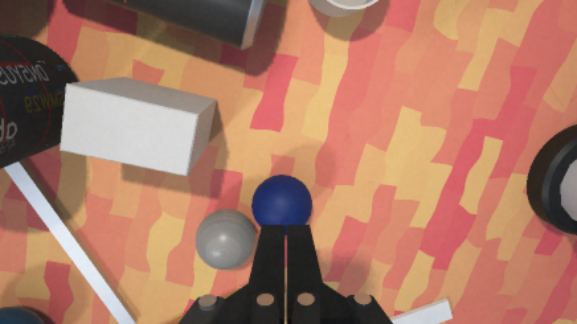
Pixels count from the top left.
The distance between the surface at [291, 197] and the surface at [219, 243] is 5.7 cm.
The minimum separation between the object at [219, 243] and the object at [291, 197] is 0.5 cm.
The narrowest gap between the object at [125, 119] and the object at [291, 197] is 4.4 cm.
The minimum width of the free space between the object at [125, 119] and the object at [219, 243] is 4.5 cm.
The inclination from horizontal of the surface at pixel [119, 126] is 0 deg.
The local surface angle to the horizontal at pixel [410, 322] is 1 deg.
